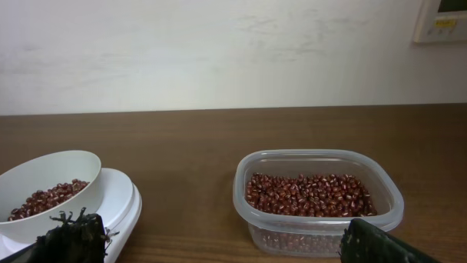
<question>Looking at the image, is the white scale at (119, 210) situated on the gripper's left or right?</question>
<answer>left</answer>
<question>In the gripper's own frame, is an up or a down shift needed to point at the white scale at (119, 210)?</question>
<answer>down</answer>
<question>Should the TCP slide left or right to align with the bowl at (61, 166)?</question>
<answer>left</answer>
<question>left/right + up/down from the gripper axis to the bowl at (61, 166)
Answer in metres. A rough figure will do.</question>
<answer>left 0.22m; down 0.10m</answer>
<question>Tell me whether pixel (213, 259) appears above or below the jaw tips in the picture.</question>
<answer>below</answer>
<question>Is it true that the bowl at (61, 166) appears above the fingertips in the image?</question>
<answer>yes</answer>
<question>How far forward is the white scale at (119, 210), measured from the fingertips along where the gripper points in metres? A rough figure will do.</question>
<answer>0.16m</answer>
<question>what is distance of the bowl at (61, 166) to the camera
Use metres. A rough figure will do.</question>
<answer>0.33m</answer>
